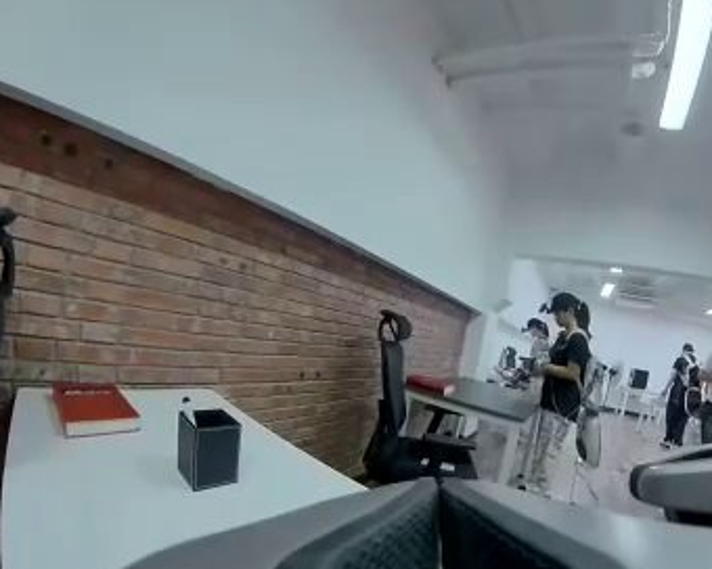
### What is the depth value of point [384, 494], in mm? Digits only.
89

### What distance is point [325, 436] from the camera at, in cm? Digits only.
156

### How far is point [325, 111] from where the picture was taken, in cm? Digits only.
122

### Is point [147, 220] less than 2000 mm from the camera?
yes

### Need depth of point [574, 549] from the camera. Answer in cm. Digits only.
4

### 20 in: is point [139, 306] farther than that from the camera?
yes

